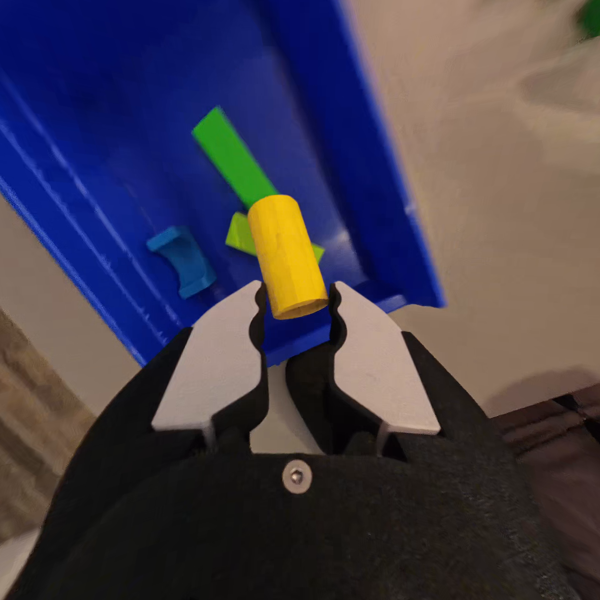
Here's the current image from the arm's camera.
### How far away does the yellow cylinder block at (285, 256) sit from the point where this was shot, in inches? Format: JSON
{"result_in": 4.9}

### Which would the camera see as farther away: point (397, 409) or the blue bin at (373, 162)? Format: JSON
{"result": "blue bin at (373, 162)"}

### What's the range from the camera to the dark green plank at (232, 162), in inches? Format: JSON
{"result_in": 8.6}

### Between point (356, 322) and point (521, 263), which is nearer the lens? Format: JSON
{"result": "point (356, 322)"}

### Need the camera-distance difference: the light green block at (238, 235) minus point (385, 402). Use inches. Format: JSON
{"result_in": 6.7}

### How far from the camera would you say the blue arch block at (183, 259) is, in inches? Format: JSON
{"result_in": 9.8}

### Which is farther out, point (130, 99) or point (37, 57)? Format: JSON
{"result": "point (130, 99)"}

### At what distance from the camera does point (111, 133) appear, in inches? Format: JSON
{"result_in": 8.9}

